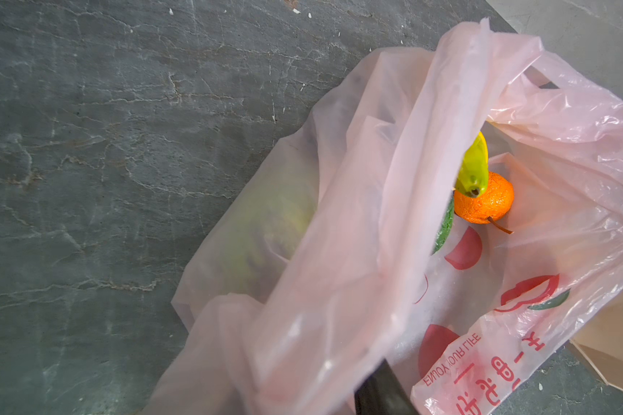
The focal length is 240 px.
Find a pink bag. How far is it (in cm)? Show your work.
Location: (583, 129)
Edge pixels: (275, 146), (500, 400)
Size in pixels = sqrt((500 - 275)**2 + (400 - 146)**2) = 339 px
True size ~ 24.7 cm
Depth = focal length * true size / size in pixels = 240 * 24.7 / 339 = 17.5 cm
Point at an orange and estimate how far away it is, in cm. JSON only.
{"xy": [491, 204], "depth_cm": 23.7}
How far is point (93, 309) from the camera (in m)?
0.129
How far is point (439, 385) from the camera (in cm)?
18.6
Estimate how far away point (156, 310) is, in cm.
14.1
